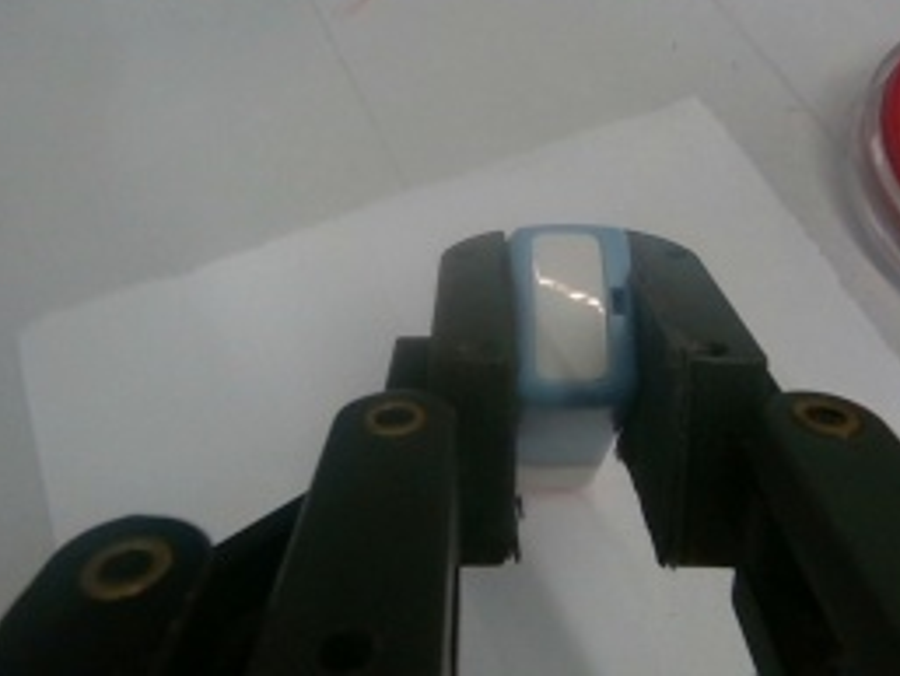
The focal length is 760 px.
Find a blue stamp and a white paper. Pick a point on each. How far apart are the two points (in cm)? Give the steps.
Blue stamp: at (565, 338), depth ≈ 8.8 cm
White paper: at (281, 345), depth ≈ 14.0 cm
Gap across the image ≈ 4.8 cm
Depth gap = 14.0 − 8.8 = 5.2 cm
Distance = √(gap across the image² + depth gap²) = √(4.8² + 5.2²) = 7.1 cm
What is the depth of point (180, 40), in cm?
17.5
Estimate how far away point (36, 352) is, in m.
0.137
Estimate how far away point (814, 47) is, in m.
0.183
